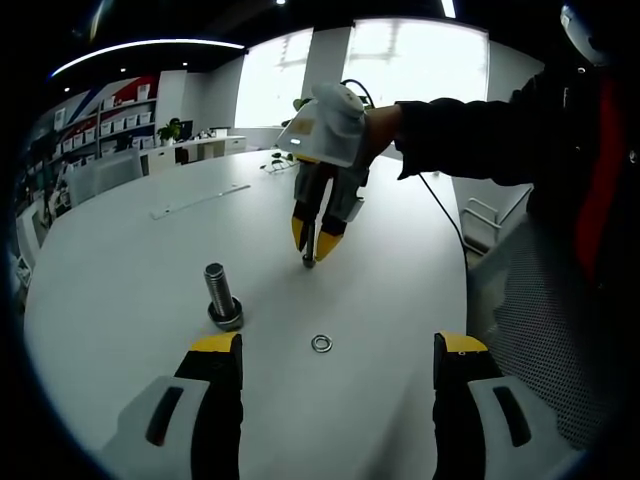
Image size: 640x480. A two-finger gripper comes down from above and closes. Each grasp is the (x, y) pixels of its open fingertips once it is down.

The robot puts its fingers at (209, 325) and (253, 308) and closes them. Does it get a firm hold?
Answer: No

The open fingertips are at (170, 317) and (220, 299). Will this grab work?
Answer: No

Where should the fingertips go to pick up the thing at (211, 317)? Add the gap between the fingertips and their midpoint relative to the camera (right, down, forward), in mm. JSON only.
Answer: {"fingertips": [[200, 303], [242, 291]], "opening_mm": 41, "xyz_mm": [-99, 47, 167]}

